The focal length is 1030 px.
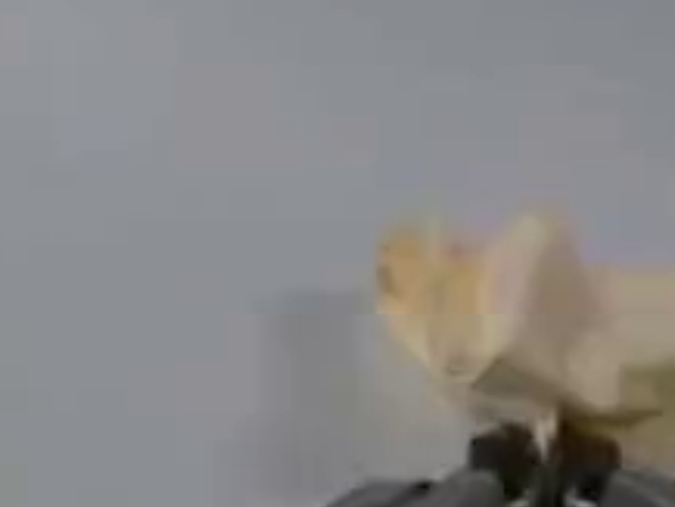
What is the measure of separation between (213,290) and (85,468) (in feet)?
0.199

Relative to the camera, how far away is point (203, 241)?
27.7cm

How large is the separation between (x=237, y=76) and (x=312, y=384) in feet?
0.464

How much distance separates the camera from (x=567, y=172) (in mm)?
330

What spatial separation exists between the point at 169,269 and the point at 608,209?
0.137 meters

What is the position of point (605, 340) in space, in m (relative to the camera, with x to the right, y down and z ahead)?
(0.068, 0.022, 0.255)

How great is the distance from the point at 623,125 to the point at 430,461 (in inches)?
7.19

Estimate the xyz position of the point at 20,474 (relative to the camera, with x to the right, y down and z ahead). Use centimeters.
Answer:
(-6.1, 4.3, 21.3)

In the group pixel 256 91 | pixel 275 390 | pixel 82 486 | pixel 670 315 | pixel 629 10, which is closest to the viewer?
pixel 82 486

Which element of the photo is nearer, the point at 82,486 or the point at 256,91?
the point at 82,486

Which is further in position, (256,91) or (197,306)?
(256,91)

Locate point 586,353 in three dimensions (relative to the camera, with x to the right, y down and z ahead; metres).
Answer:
(0.062, 0.025, 0.249)

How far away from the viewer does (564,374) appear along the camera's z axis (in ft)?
0.778

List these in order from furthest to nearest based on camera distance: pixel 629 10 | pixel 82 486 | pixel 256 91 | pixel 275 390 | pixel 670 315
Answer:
pixel 629 10, pixel 256 91, pixel 670 315, pixel 275 390, pixel 82 486

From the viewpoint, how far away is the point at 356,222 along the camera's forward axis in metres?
0.293

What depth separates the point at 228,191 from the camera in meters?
0.296

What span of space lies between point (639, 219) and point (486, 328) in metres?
0.095

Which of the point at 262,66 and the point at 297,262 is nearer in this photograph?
the point at 297,262

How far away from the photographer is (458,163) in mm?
326

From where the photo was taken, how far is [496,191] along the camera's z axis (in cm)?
31.6

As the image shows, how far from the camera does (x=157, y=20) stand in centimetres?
37.1

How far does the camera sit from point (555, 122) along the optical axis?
0.356 metres

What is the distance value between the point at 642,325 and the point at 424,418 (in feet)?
0.225
